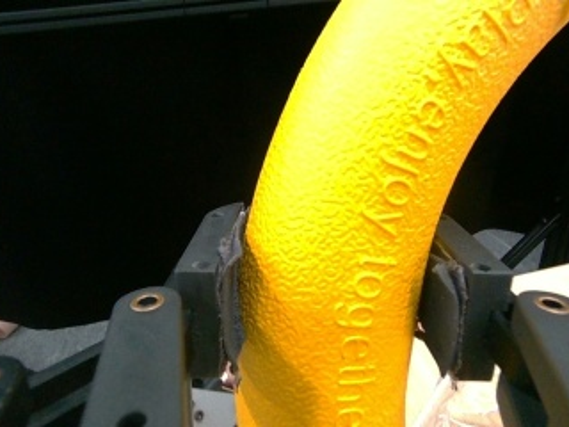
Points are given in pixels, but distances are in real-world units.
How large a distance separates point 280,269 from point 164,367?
30 mm

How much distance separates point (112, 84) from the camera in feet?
2.956

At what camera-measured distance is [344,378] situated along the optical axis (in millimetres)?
80

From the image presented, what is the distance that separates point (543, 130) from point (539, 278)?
903 millimetres

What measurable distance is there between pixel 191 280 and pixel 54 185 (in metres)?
1.094

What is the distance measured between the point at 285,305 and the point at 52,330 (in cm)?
144.2

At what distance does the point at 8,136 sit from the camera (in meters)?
0.922

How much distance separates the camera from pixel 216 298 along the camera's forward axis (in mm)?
75

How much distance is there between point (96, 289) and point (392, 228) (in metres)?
1.293

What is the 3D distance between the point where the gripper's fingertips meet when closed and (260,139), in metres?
0.968

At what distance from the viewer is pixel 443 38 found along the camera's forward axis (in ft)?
0.222

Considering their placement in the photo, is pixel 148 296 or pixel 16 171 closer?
pixel 148 296

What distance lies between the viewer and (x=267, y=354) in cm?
8.4

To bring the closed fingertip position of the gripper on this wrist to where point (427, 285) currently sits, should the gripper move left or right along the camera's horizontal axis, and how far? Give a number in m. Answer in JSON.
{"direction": "right", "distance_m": 0.020}

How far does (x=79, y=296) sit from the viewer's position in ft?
3.938

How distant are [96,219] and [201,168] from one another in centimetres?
32.5

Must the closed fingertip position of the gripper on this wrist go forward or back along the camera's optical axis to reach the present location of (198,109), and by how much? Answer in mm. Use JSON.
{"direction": "forward", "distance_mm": 866}

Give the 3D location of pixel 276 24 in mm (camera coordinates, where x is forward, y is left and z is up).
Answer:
(924, 19, 454)

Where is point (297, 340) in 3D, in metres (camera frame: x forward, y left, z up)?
(0.080, -0.003, -0.026)

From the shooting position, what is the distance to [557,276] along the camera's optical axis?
50.2 cm

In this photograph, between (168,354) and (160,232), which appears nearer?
(168,354)

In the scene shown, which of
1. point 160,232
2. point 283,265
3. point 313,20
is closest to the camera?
point 283,265

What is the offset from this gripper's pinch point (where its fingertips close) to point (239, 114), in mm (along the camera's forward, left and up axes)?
(898, 129, 266)

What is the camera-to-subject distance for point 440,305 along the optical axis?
0.258 ft

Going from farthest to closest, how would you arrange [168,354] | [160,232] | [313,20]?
[160,232]
[313,20]
[168,354]

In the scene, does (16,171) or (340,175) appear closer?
(340,175)

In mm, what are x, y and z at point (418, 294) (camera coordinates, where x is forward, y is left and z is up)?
(83, -29, -17)
